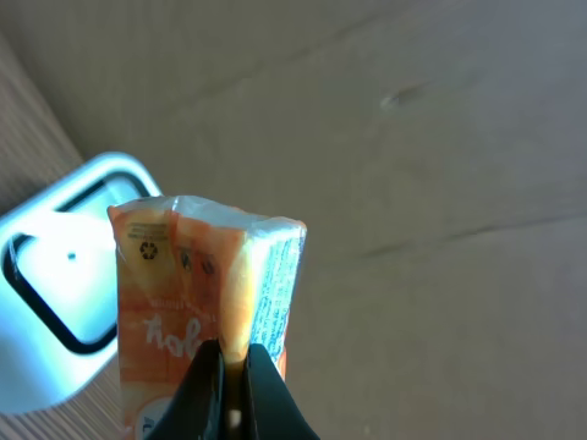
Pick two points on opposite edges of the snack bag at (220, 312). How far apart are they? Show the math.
True size ≈ 4.5 cm
Edges: (117, 320), (288, 308)
Size in the image = √((288 − 117)² + (320 − 308)²) = 171 px
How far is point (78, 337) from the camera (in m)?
0.193
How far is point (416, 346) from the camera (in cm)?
30.8
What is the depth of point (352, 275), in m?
0.295
